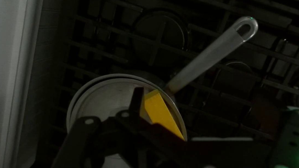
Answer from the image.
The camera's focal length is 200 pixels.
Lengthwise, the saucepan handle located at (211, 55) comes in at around 14.8 centimetres.
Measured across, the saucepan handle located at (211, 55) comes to 2.5 centimetres.
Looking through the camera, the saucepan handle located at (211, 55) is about 26.7 centimetres away.
